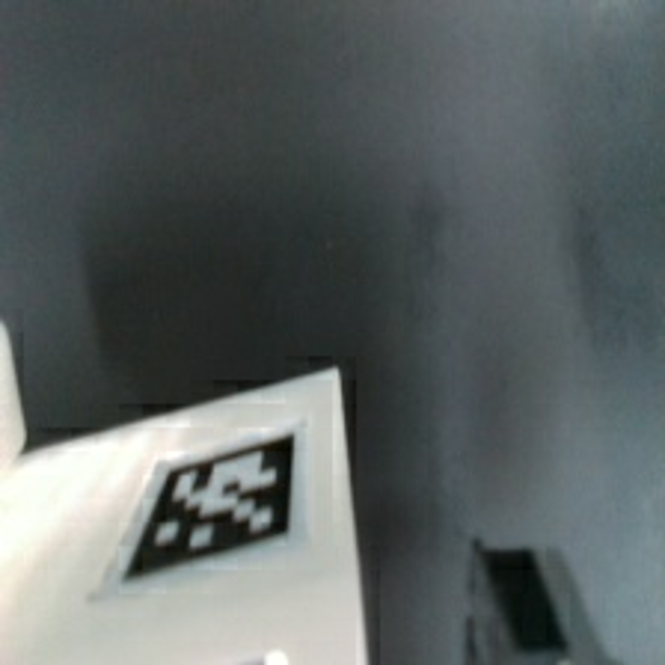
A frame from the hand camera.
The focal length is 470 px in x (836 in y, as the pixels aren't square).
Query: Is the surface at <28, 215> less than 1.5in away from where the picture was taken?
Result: no
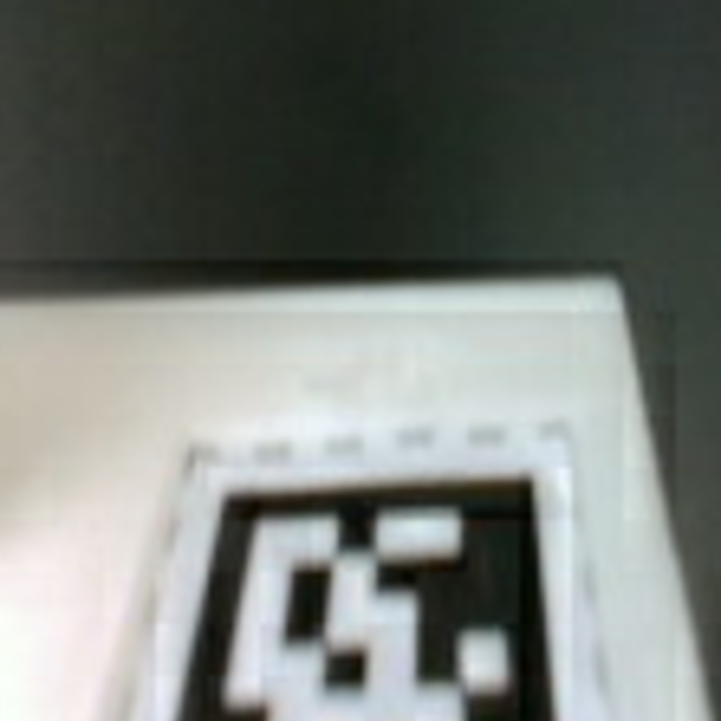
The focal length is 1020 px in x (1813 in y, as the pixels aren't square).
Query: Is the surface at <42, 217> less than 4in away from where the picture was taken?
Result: no
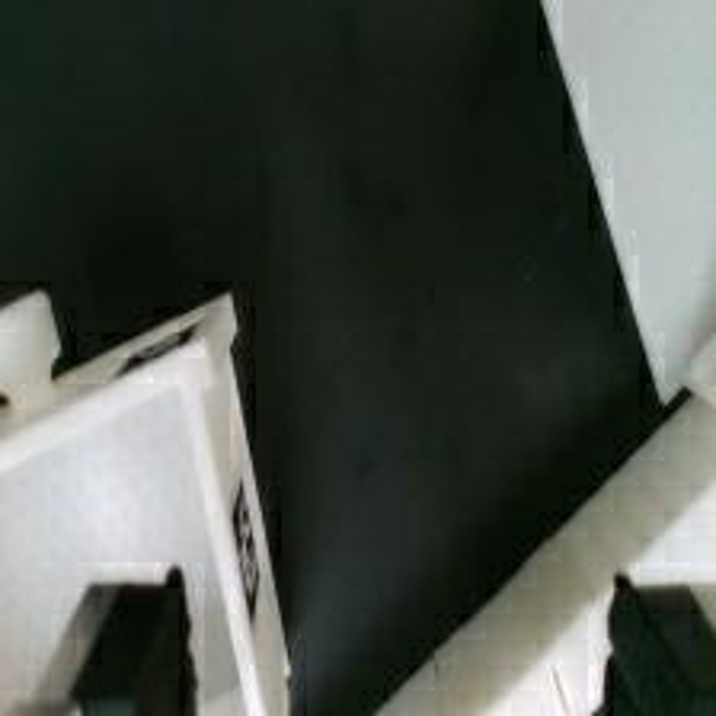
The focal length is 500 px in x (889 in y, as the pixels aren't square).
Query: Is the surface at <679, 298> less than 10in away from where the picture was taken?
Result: yes
